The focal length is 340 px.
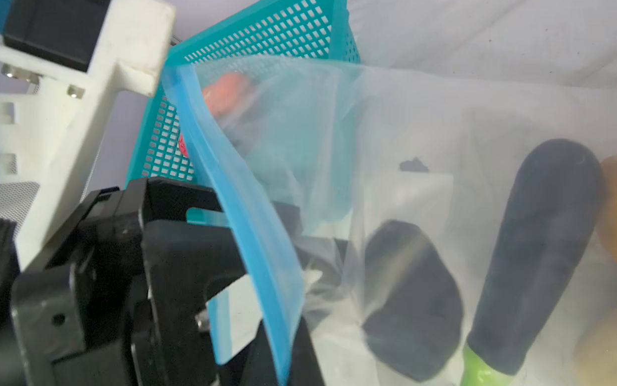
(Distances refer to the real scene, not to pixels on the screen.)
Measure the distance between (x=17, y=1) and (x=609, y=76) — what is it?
36.2 cm

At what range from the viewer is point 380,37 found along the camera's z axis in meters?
0.393

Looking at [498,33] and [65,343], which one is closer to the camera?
[65,343]

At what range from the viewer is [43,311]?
0.079 m

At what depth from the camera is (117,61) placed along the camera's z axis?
0.314 feet

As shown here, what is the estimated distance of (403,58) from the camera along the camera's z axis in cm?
36.9

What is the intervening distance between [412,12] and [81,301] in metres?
0.404

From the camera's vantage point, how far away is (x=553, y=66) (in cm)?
28.8

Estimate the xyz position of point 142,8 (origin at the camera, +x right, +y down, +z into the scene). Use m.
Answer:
(-0.053, -0.055, 0.096)

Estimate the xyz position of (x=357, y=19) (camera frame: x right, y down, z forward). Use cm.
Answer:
(6.3, -21.3, 42.0)

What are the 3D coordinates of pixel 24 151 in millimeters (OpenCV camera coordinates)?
(-94, -13, 102)

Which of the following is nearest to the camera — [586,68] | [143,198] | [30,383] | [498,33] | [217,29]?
[30,383]

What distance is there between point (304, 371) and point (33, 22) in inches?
4.45

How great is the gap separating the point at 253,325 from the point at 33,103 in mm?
124

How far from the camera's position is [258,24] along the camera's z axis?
0.402 meters

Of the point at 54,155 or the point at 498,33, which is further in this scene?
the point at 498,33

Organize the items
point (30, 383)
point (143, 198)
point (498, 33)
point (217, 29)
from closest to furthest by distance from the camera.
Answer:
1. point (30, 383)
2. point (143, 198)
3. point (498, 33)
4. point (217, 29)

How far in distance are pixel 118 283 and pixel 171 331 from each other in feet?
0.100

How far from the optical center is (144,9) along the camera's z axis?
9.6 cm

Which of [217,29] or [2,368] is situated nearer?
[2,368]

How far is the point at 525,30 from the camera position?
0.997ft

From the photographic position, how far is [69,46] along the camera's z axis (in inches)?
3.54

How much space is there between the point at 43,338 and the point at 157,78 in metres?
0.072
